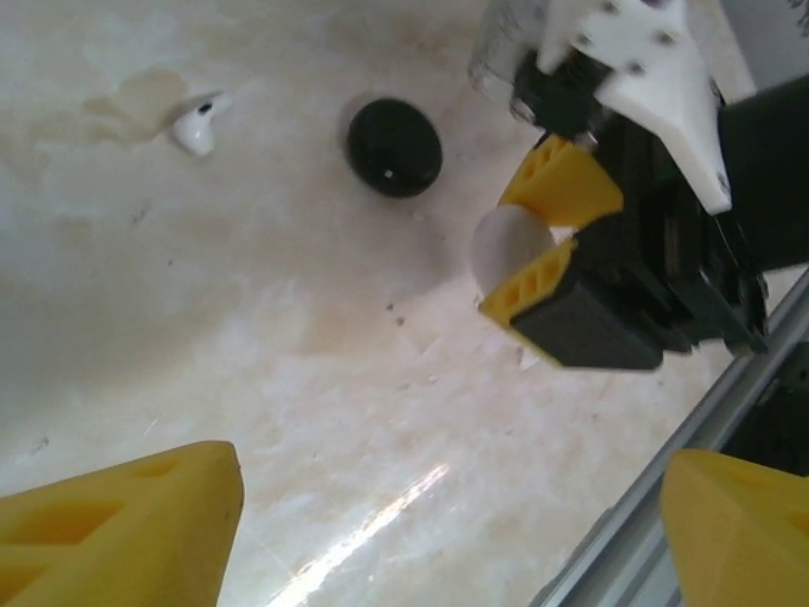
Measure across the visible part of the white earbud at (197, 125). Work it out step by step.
Physical span ~ 2.2 cm
Opposite edges: (188, 149), (208, 99)
Span in pixels = sqrt((208 - 188)**2 + (149 - 99)**2) = 54 px
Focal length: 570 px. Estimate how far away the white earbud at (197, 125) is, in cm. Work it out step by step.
Depth = focal length * physical span / span in pixels = 570 * 2.2 / 54 = 23.2 cm
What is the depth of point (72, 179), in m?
0.199
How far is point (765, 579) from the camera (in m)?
0.067
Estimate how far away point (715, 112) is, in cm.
17.2
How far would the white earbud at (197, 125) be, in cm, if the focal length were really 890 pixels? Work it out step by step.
Depth = focal length * physical span / span in pixels = 890 * 2.2 / 54 = 36.3 cm
